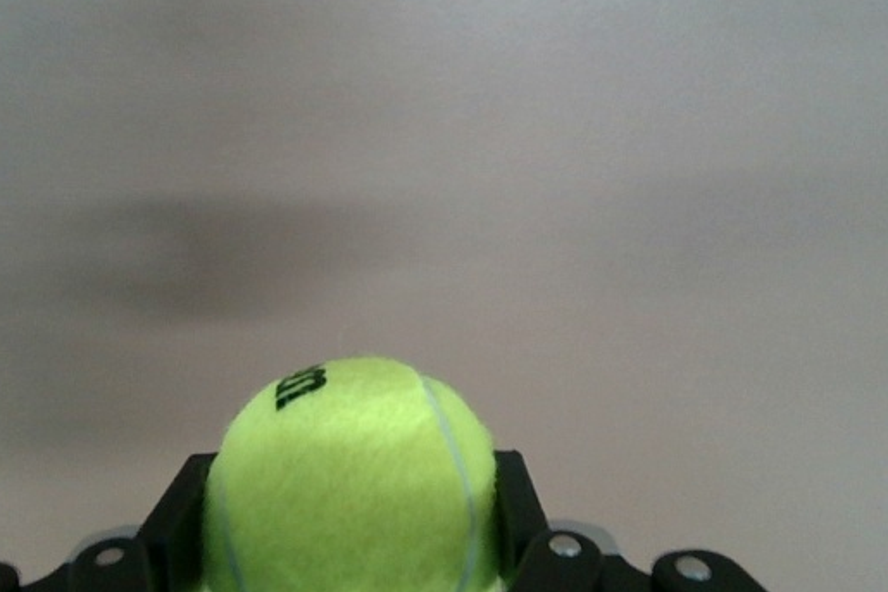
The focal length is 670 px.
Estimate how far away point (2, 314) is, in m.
0.343
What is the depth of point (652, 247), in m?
0.352
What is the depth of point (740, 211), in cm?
34.7
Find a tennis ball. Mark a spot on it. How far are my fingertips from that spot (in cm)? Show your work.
Where the fingertips would meet: pixel (355, 479), depth: about 16.4 cm
Tennis ball: pixel (350, 501), depth: about 12.3 cm
Forward = object depth - fingertip depth = 12.3 - 16.4 = -4.1 cm
Right of the fingertips: about 0.2 cm
Down from the fingertips: about -1.1 cm
Distance = sqrt(forward^2 + right^2 + down^2) = sqrt((-4.1)^2 + 0.2^2 + (-1.1)^2) = 4.2 cm
